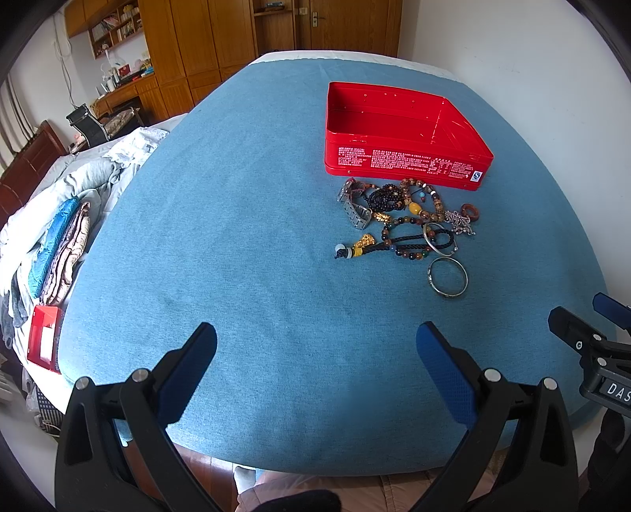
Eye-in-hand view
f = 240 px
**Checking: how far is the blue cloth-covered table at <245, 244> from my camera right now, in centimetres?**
25.9 centimetres, roughly.

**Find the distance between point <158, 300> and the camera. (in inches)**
Close to 8.7 inches.

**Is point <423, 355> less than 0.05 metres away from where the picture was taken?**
No.

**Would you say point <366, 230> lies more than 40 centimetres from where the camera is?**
No.

